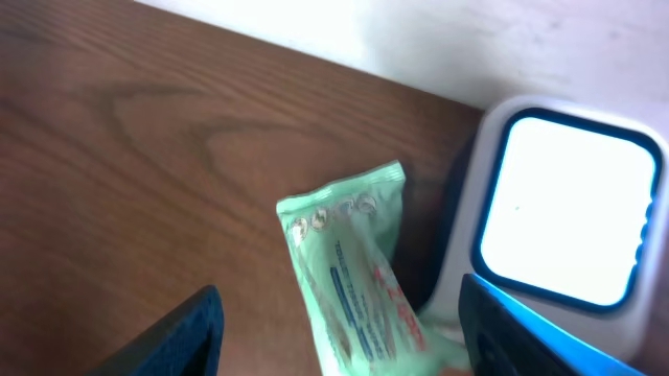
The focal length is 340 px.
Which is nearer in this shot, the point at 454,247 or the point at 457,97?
the point at 454,247

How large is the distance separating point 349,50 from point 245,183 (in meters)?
0.13

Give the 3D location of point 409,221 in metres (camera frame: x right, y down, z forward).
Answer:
(0.052, 0.024, 0.229)

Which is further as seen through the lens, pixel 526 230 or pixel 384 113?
pixel 384 113

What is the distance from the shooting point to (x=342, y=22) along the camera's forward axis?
233mm

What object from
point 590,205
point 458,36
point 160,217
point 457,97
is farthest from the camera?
point 457,97

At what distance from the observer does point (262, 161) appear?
24.5 cm

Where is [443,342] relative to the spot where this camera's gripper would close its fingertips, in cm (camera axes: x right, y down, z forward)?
(5.1, 3.6, 5.9)

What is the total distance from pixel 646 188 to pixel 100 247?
303mm

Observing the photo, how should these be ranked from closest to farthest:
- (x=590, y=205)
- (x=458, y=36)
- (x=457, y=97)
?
1. (x=590, y=205)
2. (x=458, y=36)
3. (x=457, y=97)

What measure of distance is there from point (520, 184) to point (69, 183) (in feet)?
0.93

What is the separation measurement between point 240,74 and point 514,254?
231 mm

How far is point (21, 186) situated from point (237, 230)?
6.27 inches

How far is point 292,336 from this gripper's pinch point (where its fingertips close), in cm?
12.4

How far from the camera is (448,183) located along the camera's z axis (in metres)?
0.24

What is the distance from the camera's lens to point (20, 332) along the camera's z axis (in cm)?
20.3

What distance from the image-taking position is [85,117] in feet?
0.84

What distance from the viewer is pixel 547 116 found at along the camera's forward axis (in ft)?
0.52

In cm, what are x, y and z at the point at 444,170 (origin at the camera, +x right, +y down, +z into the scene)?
(8.1, -1.1, 24.3)

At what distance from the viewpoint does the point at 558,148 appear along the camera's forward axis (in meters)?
0.15

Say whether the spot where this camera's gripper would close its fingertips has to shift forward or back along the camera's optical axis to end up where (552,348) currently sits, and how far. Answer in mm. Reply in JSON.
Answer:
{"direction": "back", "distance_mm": 37}

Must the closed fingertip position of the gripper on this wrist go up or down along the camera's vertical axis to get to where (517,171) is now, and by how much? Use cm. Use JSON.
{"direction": "up", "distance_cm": 4.2}

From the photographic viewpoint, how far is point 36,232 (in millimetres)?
225

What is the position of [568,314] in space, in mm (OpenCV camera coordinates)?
(104, 56, 148)

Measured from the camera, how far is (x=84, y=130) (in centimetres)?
25.4
